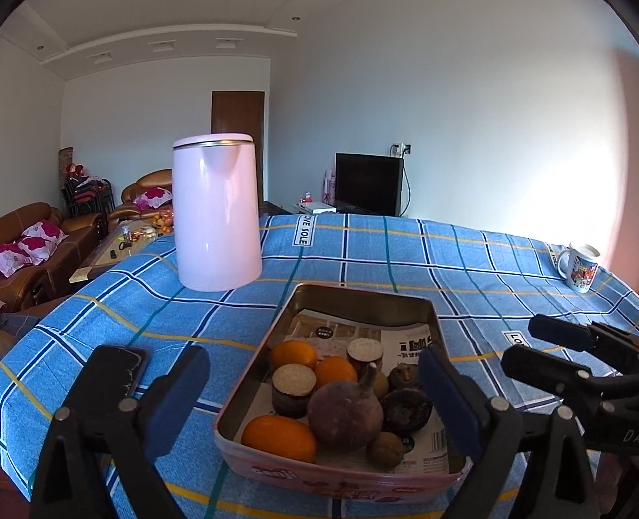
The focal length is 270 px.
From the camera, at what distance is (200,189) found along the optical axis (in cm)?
30.7

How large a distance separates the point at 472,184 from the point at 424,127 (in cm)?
52.3

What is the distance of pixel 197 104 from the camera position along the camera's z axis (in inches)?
131.05

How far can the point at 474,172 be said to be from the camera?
129.6 cm

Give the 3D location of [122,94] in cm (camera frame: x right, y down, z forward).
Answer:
(-293.3, -257.0, 258.5)

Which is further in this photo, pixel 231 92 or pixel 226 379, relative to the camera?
pixel 231 92

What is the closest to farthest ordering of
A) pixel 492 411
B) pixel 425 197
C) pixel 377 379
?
1. pixel 492 411
2. pixel 377 379
3. pixel 425 197

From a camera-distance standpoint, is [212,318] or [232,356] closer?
[232,356]

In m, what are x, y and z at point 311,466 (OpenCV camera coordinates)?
(-0.003, 0.103, 0.103)

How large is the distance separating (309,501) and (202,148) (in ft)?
1.201

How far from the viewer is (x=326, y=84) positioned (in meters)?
2.403

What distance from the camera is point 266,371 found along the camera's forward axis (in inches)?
8.29

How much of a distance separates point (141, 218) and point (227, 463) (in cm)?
313.0

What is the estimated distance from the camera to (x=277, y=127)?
3720mm

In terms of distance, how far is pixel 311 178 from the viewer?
3.029m

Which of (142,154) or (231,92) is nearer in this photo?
(142,154)

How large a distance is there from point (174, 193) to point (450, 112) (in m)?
1.645

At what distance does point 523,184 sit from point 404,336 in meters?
1.325

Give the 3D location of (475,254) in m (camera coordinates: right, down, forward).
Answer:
(0.319, -0.014, 0.478)

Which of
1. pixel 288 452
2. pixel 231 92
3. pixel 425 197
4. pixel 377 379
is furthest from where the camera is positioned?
pixel 231 92

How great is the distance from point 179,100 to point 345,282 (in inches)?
170.05

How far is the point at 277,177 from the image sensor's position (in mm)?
4016

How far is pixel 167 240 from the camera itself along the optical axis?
46.2 cm
